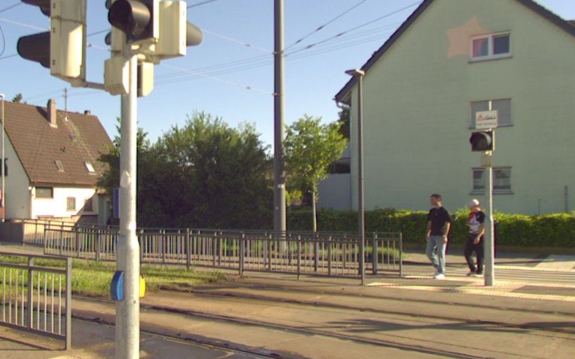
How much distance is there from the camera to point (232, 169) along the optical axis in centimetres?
2816

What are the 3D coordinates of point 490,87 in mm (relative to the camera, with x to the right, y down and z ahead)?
(8255, -3729, 28812)

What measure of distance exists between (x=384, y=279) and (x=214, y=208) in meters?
15.5

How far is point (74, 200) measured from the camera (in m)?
46.1

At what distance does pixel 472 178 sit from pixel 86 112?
36499mm

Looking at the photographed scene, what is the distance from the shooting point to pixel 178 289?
11.5 metres

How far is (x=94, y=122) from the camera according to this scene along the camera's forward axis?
5433 cm

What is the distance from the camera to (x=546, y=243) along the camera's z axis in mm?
22624

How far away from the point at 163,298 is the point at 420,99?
21747 mm

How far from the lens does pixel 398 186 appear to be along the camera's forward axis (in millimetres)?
30105

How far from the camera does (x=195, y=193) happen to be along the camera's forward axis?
29.3 metres

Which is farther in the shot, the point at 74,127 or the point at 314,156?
the point at 74,127

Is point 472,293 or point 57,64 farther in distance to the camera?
point 472,293

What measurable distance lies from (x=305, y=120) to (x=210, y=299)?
12.8 meters

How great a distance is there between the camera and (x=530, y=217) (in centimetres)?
2296

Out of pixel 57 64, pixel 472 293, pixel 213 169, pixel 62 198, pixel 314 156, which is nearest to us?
pixel 57 64

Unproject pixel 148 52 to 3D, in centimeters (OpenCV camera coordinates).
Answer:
(-95, -85, 426)

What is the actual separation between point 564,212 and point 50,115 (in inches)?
1461

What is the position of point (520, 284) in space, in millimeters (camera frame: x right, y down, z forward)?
(4430, 2019, 13491)

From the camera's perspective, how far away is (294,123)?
22745 millimetres

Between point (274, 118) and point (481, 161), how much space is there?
396 inches

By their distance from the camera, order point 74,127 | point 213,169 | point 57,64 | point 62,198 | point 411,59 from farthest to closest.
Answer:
point 74,127, point 62,198, point 411,59, point 213,169, point 57,64

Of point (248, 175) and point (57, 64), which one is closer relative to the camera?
point (57, 64)
